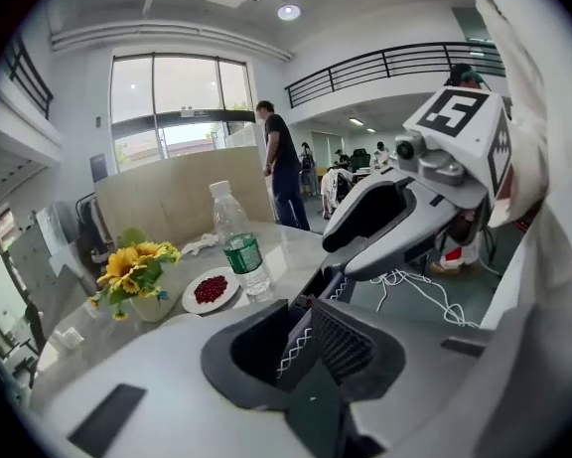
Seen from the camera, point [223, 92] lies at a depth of 290.4 centimeters.
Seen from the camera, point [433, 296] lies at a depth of 73.6 centimeters.
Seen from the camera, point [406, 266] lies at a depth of 106.6 centimeters.
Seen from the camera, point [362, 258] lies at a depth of 9.9 centimeters.
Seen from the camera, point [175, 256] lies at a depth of 32.8 centimeters.
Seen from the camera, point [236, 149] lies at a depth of 88.6 centimeters.
